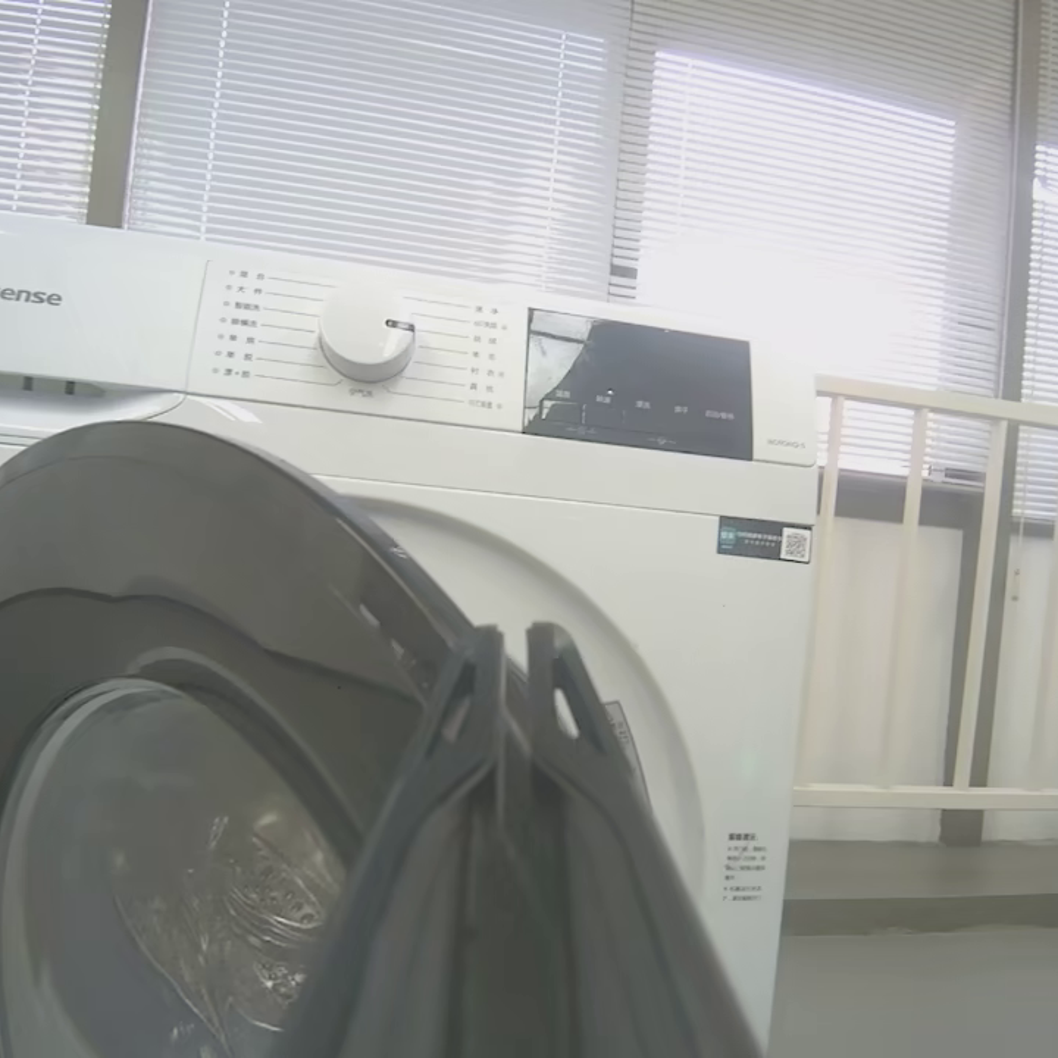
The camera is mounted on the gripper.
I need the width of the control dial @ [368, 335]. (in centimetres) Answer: 5.2 cm
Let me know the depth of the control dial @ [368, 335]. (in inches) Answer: 16.0 in
